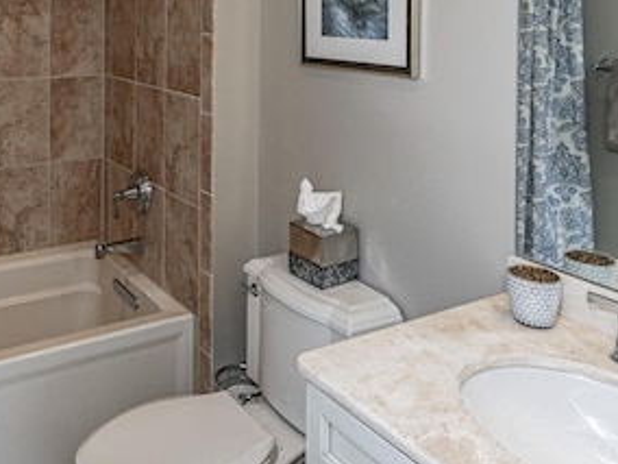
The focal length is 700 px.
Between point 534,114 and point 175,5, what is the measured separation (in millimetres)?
1275

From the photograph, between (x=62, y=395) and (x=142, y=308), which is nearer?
(x=62, y=395)

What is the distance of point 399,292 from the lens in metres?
1.86

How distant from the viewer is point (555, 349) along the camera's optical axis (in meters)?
1.40

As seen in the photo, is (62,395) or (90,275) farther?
(90,275)

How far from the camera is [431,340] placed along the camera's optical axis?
1.38 m

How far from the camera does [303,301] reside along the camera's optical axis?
1.83 m

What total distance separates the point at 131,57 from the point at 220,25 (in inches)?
25.0

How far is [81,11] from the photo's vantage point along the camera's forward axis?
272 centimetres

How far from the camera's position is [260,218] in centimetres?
233

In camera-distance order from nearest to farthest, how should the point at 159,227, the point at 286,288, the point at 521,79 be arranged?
the point at 521,79 < the point at 286,288 < the point at 159,227

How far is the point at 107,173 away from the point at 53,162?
0.24 m

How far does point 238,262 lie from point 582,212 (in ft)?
3.63

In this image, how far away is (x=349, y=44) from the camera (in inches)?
73.6

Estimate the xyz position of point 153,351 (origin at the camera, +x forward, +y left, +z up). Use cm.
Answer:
(229, 52, -39)

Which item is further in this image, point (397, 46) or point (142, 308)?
point (142, 308)

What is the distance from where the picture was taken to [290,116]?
213cm

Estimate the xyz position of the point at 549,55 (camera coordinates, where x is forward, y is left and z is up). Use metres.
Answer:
(1.51, -0.48, 0.37)

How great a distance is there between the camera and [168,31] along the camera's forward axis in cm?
232

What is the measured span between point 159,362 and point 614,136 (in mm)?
1507

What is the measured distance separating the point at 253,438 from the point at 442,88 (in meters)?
0.96

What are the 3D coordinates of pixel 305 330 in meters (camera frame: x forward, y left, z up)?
(1.83, 0.02, -0.24)

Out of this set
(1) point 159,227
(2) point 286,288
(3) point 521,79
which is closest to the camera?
(3) point 521,79
